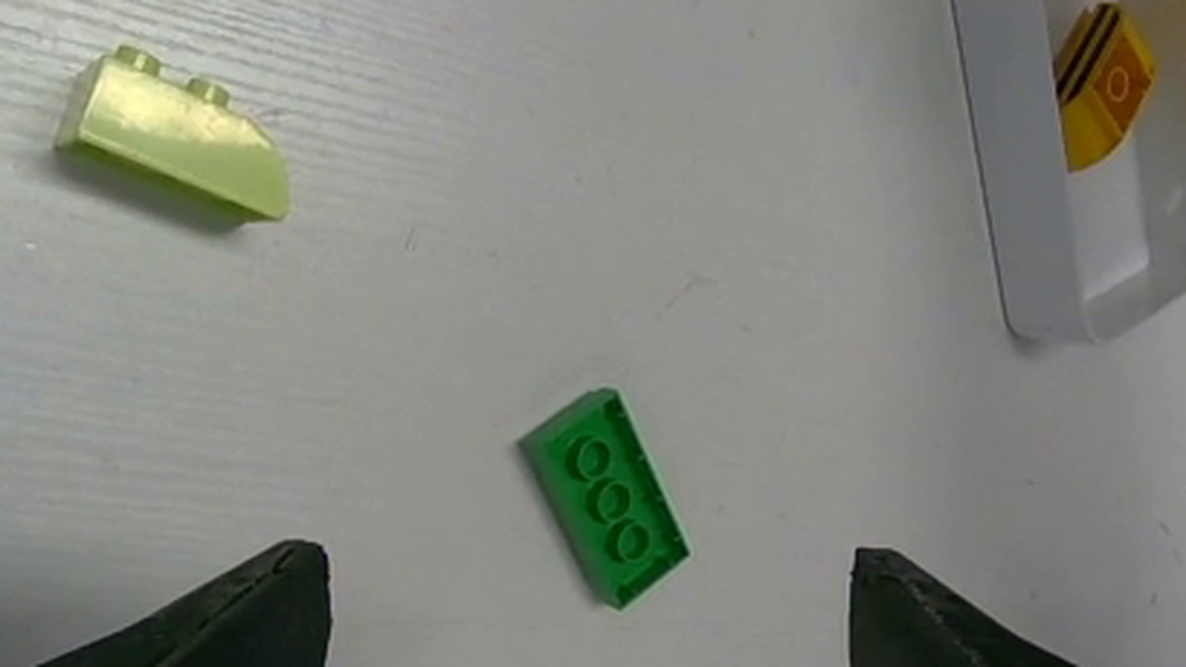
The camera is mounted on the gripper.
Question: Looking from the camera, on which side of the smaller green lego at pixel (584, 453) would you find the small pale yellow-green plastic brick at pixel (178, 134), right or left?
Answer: left

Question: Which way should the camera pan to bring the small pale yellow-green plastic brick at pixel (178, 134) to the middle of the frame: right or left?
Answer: left

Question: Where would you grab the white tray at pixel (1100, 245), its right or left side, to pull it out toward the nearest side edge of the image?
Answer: right

